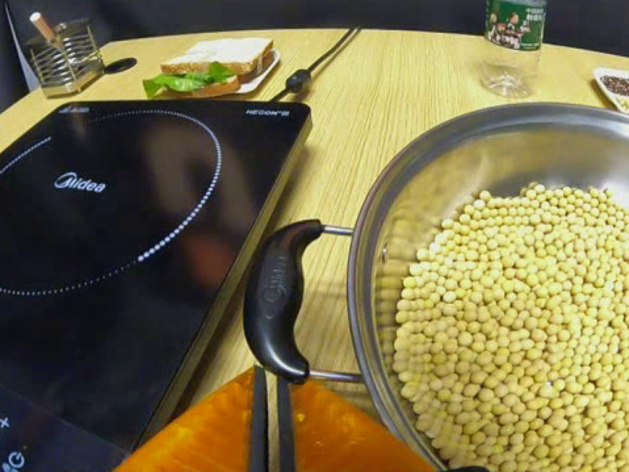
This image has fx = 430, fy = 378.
Could you estimate how far the handle seen at column 277, row 300 is from the camera? Answer in a sentence.
Answer: It's 14.3 centimeters away.
In this picture, how far from the camera is the point at column 28, row 72? Tell me briefly.
Answer: 68.4 centimeters or so.
For this image, determine the depth of the point at column 141, row 330. Answer in a sentence.
Answer: The camera is 16.5 centimeters from the point at column 141, row 330.
